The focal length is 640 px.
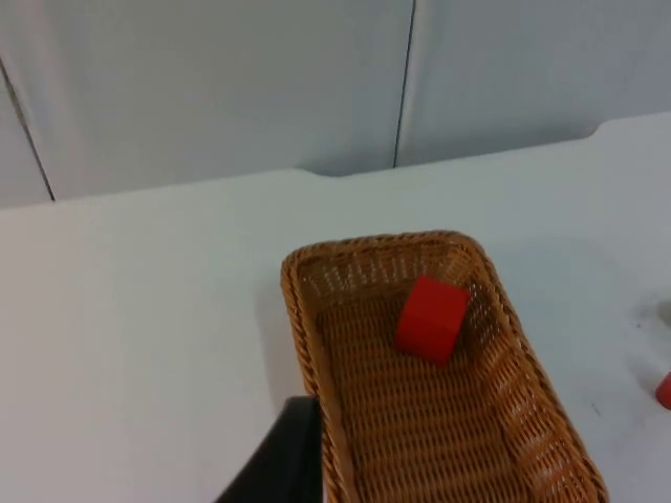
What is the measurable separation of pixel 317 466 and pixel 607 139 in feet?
2.635

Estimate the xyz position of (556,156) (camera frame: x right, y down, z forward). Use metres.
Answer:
(0.270, -0.132, 0.806)

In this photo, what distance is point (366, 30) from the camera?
2.137 ft

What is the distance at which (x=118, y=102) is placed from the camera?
0.633m

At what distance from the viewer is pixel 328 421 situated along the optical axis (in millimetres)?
462

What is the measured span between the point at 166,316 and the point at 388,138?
0.341 m

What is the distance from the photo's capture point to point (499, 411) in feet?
1.737

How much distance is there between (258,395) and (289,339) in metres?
0.065

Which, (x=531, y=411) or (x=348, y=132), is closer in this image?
(x=531, y=411)

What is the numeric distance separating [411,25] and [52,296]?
445 mm

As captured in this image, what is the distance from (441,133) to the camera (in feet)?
2.597

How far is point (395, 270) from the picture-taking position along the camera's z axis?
1.996ft

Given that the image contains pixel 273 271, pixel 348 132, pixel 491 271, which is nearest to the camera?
pixel 491 271

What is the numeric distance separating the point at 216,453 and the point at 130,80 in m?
0.357

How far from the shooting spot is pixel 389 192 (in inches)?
29.20

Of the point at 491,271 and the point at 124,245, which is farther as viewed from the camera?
the point at 124,245

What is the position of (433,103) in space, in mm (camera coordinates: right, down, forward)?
(110, -186, 751)

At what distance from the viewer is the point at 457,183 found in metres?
0.758

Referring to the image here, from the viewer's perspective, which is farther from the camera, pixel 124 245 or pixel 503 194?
pixel 503 194

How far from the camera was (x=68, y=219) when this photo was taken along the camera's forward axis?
687 mm

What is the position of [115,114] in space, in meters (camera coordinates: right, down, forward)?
(-0.222, -0.147, 0.643)

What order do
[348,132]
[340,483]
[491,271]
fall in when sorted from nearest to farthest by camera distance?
[340,483] → [491,271] → [348,132]

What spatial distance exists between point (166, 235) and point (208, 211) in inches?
2.19
